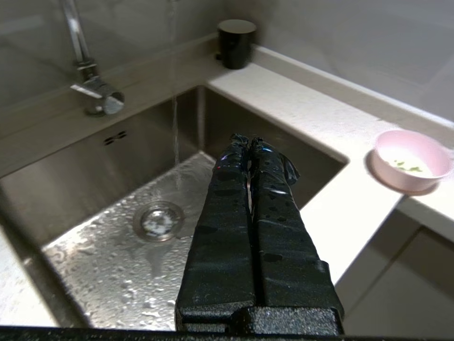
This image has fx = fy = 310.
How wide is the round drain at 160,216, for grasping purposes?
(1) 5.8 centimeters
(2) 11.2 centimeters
2
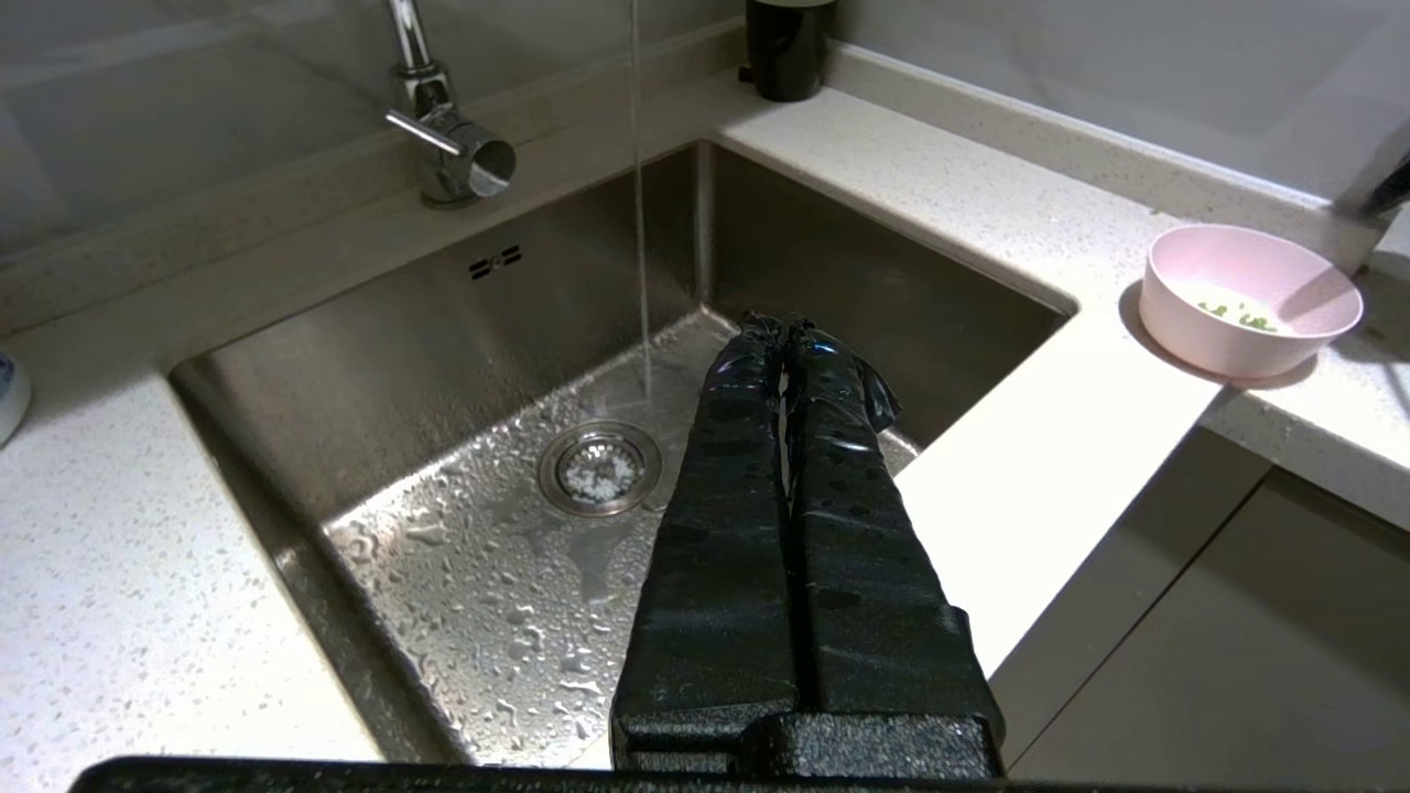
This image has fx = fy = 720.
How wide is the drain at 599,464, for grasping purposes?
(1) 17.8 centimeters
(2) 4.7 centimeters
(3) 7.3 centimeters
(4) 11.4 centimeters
4
